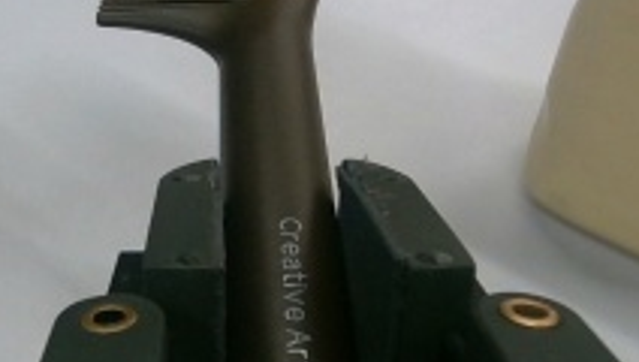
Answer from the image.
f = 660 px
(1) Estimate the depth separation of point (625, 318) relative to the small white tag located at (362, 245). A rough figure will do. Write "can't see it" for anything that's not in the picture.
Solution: can't see it
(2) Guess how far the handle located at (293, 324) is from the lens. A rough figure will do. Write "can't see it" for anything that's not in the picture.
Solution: The camera is separated from the handle located at (293, 324) by 9cm.
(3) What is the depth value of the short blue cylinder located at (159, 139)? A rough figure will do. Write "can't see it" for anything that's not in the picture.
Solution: can't see it
